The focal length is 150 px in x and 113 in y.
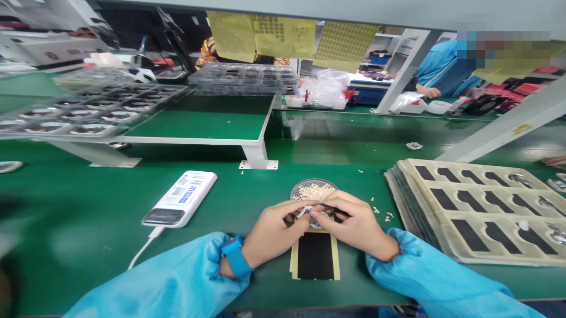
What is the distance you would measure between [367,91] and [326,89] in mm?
257

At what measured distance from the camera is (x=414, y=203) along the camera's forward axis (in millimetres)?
274

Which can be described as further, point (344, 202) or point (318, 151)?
point (318, 151)

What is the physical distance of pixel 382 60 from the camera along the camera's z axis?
6.760 feet

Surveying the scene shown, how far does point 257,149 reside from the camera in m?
0.339

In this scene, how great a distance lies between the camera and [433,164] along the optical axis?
0.963 feet

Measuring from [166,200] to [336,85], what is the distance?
774 millimetres

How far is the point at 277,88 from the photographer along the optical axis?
17.32 inches

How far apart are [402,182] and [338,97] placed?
54.1 cm

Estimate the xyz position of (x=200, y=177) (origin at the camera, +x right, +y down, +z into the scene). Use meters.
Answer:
(-0.183, 0.055, 0.382)

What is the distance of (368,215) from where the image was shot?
0.216 metres

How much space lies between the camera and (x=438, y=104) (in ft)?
2.074

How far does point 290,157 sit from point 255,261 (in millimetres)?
317

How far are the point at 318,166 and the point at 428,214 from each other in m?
0.262

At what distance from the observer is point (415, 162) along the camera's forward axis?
0.300 metres

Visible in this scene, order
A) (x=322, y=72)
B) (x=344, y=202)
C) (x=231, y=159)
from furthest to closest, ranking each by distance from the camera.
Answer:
(x=322, y=72), (x=231, y=159), (x=344, y=202)

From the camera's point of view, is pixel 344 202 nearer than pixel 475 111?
Yes

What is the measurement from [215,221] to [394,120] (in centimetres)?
89.6

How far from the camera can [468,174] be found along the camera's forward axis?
297mm

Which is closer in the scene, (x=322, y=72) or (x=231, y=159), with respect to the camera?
(x=231, y=159)

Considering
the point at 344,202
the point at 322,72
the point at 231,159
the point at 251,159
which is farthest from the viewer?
the point at 322,72

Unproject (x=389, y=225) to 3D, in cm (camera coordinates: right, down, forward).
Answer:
(22.6, 18.6, 30.1)

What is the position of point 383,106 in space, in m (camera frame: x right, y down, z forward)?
(0.455, -0.316, 0.618)
